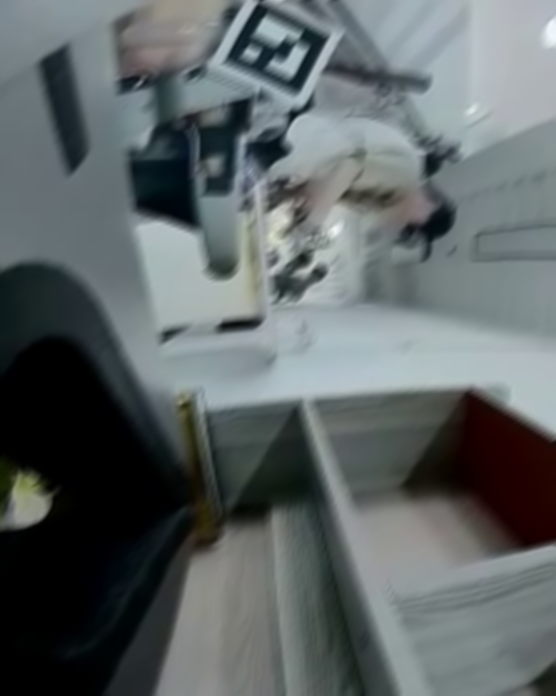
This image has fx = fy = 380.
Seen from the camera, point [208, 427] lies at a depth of 16.7 inches.
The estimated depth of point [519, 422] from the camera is 12.7 inches.
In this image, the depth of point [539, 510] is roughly 10.8 inches.
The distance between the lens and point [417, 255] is 142.8 inches.
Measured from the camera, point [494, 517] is 13.7 inches away.
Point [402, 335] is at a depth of 73.2 inches.
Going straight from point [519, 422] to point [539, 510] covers 3.6 inches.
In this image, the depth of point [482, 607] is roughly 5.2 inches.
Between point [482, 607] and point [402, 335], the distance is 71.4 inches.
